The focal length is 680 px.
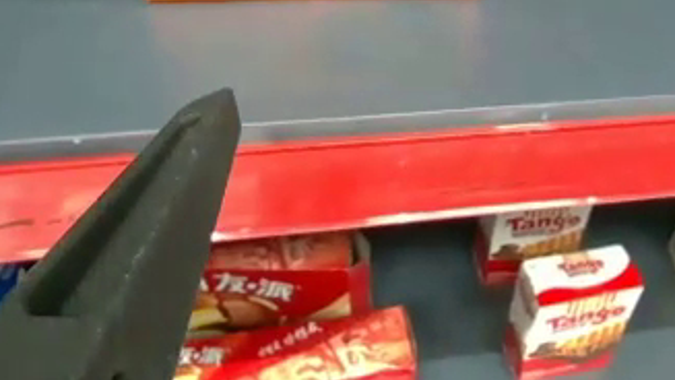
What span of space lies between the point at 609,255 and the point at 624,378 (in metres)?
0.143

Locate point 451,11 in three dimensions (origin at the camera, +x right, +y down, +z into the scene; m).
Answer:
(0.060, -0.095, 0.349)

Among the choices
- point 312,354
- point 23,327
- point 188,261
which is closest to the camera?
point 23,327

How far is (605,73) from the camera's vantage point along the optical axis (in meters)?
0.307

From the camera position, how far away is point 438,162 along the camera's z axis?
30.1 cm

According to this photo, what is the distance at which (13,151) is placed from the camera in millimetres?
293

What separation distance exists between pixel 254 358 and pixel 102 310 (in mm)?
485

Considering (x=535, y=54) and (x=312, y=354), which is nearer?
(x=535, y=54)

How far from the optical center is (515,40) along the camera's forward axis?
329mm

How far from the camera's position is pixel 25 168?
0.289 m

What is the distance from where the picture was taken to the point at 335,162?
298mm

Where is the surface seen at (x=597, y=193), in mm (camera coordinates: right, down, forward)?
(126, 2, 314)

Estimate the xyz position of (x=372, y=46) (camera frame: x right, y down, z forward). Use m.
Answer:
(0.018, -0.070, 0.330)

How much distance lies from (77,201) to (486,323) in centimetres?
47.7

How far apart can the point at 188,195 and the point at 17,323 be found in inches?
1.21

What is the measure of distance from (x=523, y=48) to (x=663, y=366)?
17.93 inches

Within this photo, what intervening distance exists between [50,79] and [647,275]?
611 millimetres

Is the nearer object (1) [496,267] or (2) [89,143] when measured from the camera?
(2) [89,143]

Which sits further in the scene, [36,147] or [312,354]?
[312,354]

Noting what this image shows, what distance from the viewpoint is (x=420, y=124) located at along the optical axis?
0.969 feet

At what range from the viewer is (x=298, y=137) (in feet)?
0.968

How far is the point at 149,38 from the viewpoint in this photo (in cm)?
33.7

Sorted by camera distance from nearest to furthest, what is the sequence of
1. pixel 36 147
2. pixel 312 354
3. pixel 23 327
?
pixel 23 327
pixel 36 147
pixel 312 354
